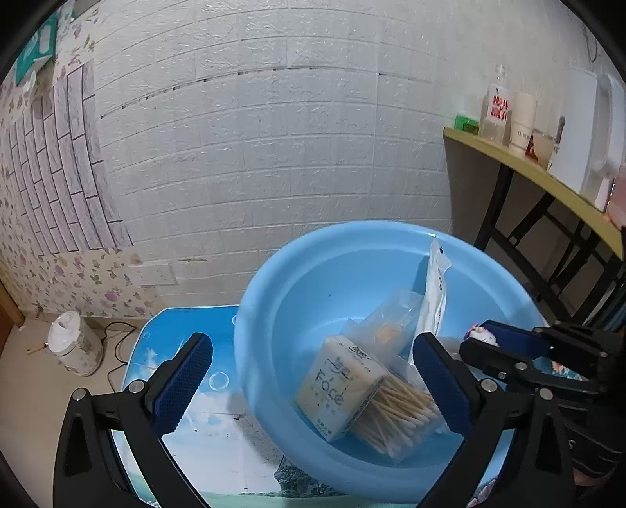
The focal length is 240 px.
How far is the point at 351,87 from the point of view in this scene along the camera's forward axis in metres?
0.413

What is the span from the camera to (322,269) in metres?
0.240

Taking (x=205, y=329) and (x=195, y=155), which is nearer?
(x=205, y=329)

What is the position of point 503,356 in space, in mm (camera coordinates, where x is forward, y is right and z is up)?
(99, 110, -53)

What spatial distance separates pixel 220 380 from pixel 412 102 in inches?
25.14

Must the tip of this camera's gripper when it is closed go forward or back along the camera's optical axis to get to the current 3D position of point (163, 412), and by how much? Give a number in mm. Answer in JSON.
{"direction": "back", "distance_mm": 71}

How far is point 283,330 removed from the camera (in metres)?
0.191

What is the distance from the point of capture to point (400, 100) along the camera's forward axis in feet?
1.421

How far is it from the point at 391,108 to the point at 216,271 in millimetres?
658

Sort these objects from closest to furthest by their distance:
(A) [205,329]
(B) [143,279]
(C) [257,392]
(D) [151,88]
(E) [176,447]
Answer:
(C) [257,392]
(E) [176,447]
(A) [205,329]
(D) [151,88]
(B) [143,279]

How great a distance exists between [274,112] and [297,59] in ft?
0.443

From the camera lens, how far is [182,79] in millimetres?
346

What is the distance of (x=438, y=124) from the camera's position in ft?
1.542

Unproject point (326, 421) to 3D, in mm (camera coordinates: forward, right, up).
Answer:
(137, 9, -105)

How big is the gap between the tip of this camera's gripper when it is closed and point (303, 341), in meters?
0.101

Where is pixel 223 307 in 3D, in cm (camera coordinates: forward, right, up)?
(28.5, -11.2, -5.3)

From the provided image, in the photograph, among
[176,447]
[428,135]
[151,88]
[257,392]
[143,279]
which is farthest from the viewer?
[143,279]

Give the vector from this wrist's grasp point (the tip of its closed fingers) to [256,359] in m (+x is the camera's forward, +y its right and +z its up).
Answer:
(0.000, -0.033, -0.021)

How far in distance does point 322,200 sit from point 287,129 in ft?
0.650

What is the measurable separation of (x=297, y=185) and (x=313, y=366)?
47.7 cm

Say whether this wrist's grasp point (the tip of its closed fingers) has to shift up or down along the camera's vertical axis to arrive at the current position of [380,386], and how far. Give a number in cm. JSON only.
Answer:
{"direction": "down", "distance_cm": 4.3}

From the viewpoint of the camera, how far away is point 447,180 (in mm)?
574

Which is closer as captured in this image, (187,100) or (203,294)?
(187,100)

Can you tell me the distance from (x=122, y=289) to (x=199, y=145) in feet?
2.070

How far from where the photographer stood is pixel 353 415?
5.29 inches

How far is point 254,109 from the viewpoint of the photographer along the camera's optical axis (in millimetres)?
427

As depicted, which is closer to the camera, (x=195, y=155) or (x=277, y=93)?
(x=277, y=93)
